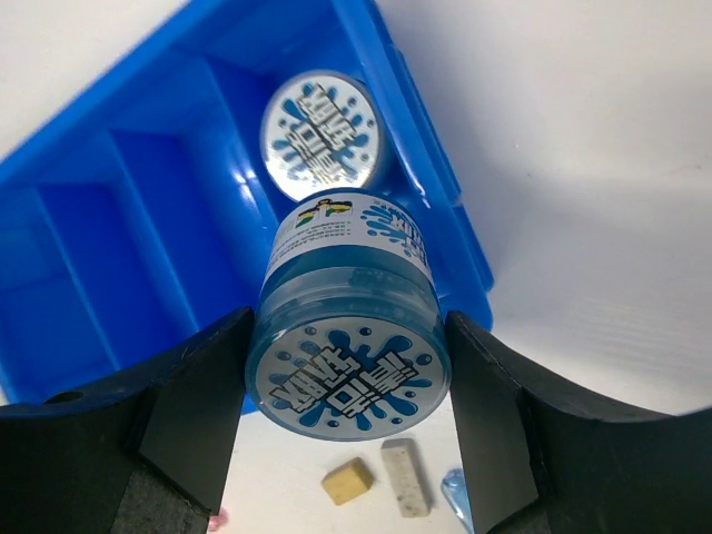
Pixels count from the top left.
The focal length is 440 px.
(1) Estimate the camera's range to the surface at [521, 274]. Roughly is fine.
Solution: It's about 0.26 m away.
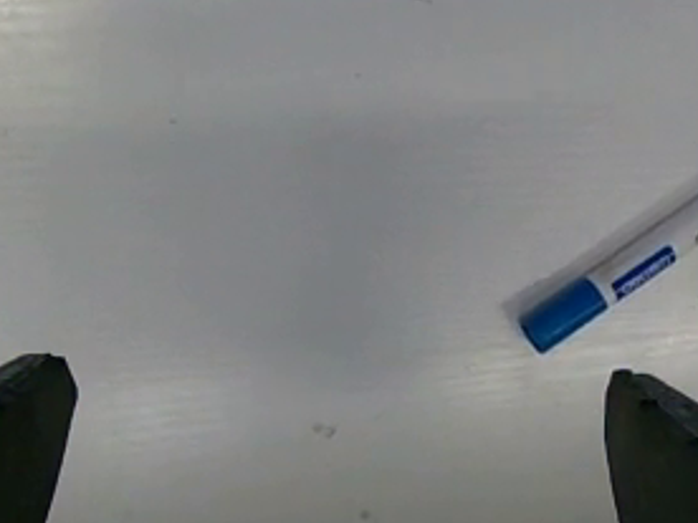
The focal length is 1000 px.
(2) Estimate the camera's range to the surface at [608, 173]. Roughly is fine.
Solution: It's about 0.37 m away.
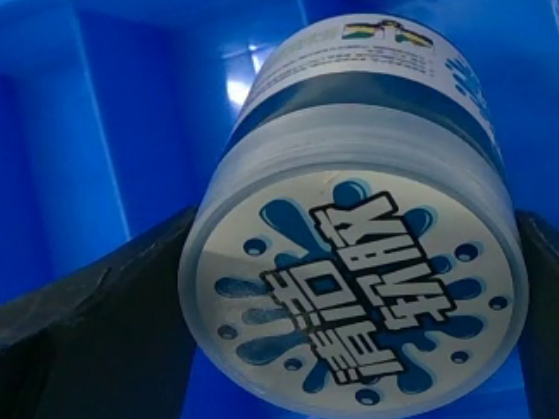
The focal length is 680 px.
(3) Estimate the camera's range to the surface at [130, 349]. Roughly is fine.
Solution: It's about 0.11 m away.
